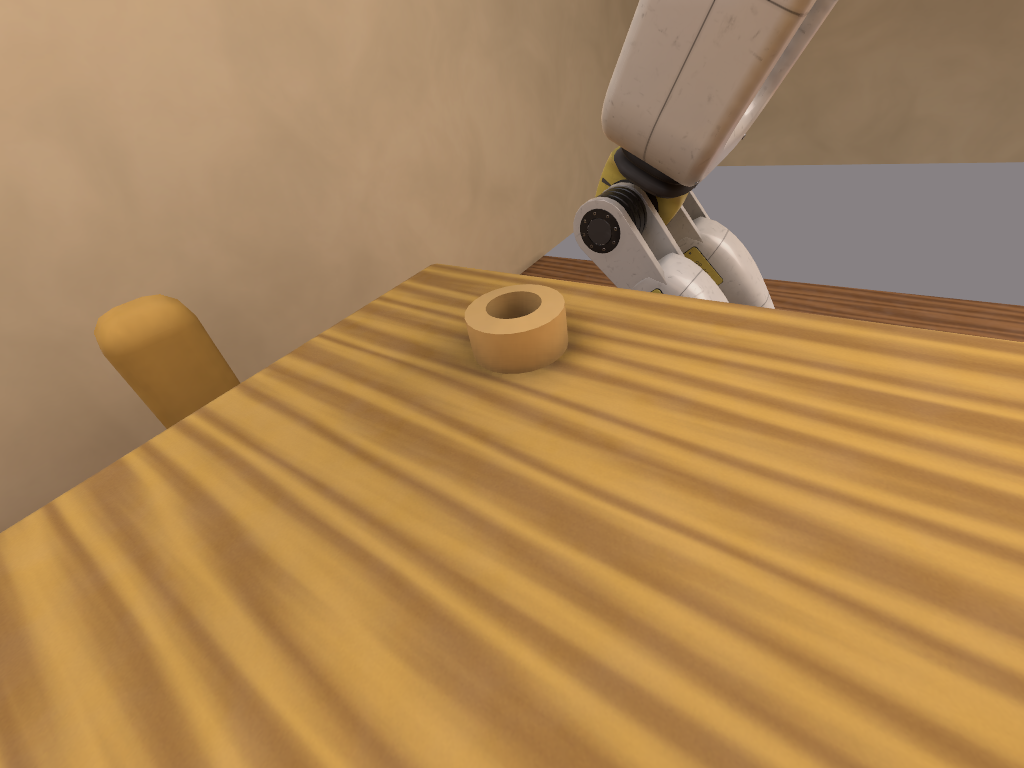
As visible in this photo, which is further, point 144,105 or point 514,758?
point 144,105

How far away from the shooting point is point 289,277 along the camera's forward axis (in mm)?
1541

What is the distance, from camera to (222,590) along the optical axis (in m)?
0.292

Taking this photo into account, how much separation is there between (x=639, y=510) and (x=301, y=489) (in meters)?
0.256

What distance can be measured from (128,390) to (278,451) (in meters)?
1.210

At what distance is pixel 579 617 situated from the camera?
244mm

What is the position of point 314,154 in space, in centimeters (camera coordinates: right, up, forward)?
(-66.7, 77.5, 151.1)

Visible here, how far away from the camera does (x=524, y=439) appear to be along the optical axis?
0.359 m

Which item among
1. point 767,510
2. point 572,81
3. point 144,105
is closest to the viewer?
point 767,510

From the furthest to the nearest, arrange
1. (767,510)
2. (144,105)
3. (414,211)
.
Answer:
1. (414,211)
2. (144,105)
3. (767,510)

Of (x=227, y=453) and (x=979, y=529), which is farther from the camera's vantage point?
(x=227, y=453)

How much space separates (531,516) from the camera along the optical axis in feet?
0.984

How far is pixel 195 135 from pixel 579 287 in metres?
1.299

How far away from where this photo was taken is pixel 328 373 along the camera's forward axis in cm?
48.4

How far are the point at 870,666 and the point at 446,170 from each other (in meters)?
2.161

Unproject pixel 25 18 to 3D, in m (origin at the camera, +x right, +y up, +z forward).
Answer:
(-1.026, 0.771, 0.944)

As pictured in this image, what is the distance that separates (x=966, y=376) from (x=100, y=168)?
1.629 meters

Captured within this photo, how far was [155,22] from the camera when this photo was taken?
111.1cm

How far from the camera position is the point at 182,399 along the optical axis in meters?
0.764

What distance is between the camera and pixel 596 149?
310.1 cm

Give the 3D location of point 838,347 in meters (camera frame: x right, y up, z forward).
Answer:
(0.283, 0.032, 0.388)

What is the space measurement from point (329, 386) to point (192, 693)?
0.276 metres
